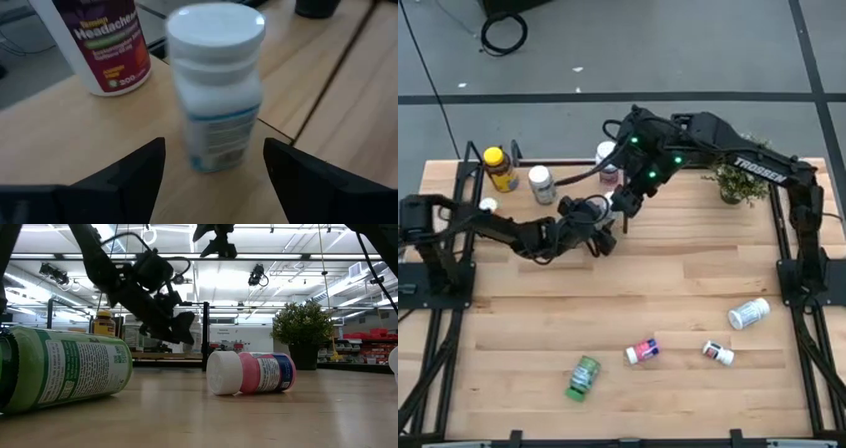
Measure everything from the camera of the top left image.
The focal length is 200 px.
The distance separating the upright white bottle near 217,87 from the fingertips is 4.2 centimetres.
